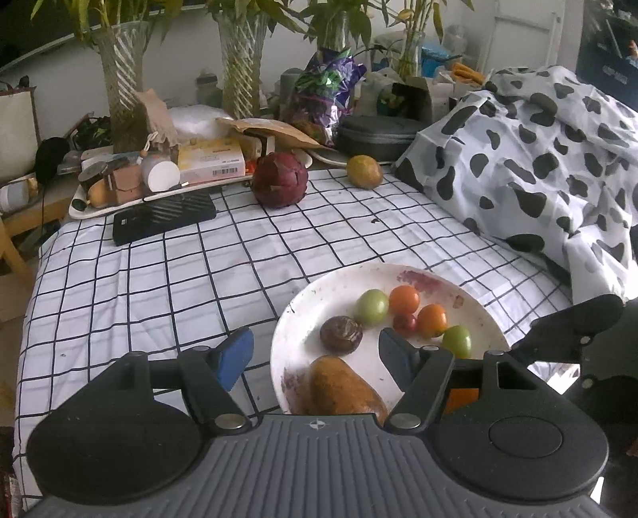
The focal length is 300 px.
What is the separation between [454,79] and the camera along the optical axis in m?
0.697

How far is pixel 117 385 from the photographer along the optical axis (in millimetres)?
68

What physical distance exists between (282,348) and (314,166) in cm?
38.1

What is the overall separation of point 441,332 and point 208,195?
34.5 cm

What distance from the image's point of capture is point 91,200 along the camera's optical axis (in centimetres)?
34.7

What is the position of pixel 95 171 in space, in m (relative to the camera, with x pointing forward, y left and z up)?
(0.368, 0.360, 0.153)

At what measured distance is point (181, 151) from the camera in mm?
445

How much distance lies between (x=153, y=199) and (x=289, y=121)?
30.8 cm

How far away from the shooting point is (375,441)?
0.051 metres

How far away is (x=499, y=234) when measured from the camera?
0.386 m

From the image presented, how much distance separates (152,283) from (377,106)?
62.8cm

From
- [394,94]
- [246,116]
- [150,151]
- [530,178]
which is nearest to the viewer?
[150,151]

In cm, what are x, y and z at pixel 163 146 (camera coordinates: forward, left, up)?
(40.1, 24.4, 18.9)

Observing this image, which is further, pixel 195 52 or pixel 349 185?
pixel 195 52

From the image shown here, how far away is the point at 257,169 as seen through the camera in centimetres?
37.0

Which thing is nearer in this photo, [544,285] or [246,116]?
[544,285]

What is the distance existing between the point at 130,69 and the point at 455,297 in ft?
2.033

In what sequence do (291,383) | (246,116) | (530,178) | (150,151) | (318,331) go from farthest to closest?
(246,116) → (530,178) → (150,151) → (318,331) → (291,383)

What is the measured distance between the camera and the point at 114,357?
20.8 centimetres

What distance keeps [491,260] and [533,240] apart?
0.081 m

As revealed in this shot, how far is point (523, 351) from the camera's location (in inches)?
7.12

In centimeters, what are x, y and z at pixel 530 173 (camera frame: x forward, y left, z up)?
(43.6, -40.7, 17.5)

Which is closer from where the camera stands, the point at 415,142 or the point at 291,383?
the point at 291,383
